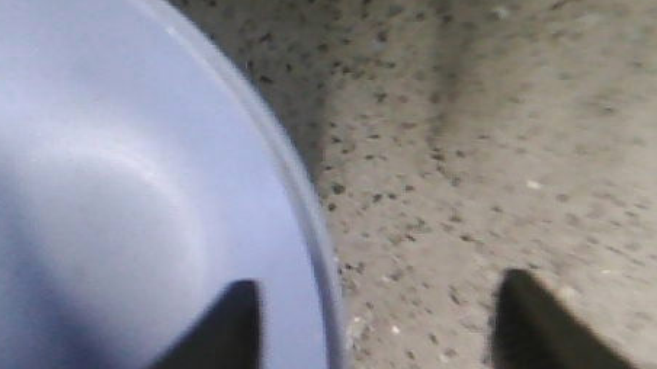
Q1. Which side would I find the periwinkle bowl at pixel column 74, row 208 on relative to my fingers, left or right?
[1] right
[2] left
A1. [2] left

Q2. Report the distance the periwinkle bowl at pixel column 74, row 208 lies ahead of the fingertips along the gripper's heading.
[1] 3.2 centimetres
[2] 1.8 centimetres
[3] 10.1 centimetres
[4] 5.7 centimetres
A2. [4] 5.7 centimetres

